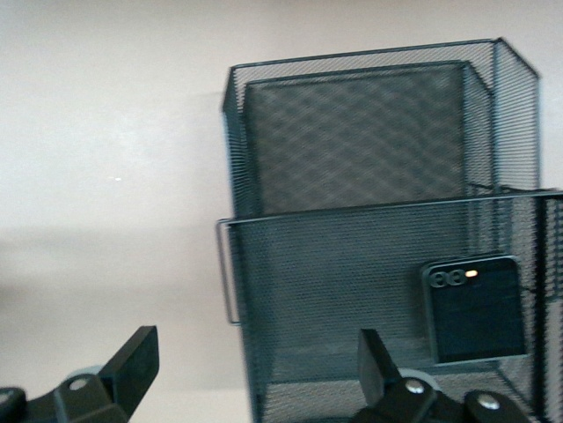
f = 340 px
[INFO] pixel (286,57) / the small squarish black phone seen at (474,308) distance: 12.2 inches
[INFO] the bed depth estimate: not found
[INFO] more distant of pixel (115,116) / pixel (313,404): pixel (115,116)
